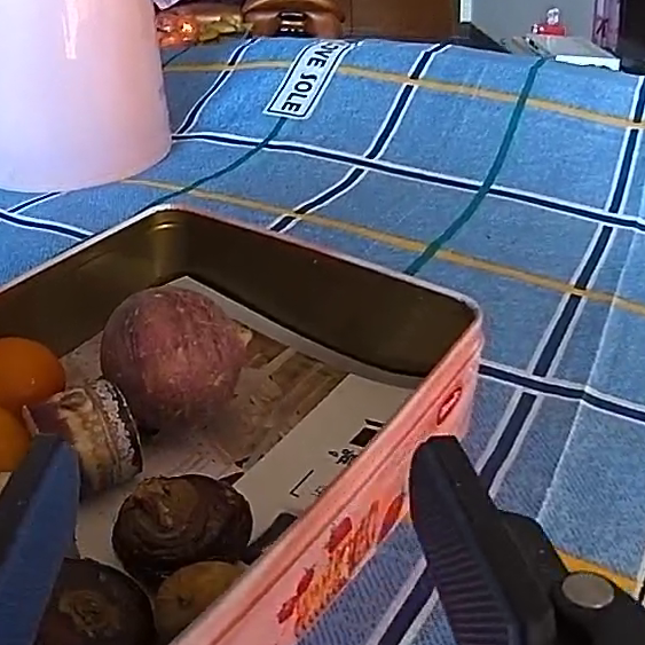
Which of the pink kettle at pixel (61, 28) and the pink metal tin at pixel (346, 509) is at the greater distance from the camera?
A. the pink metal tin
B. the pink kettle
B.

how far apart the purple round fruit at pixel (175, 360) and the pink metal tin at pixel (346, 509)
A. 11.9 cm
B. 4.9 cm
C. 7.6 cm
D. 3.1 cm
C.

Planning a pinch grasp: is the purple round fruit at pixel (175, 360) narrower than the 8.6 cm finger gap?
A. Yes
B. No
A.

